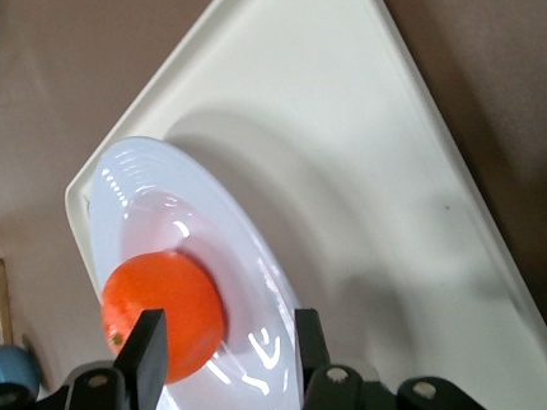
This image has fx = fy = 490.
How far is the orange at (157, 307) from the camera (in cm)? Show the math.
Actual span ≈ 6.9 cm
Edge pixels: (109, 280), (219, 343)
Span in pixels = √((219 − 109)² + (343 − 280)²) = 127 px
Depth = focal length × actual span ÷ span in pixels = 490 × 6.9 ÷ 127 = 26.6 cm
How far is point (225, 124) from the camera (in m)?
0.248
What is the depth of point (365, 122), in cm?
18.1
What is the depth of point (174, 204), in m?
0.269
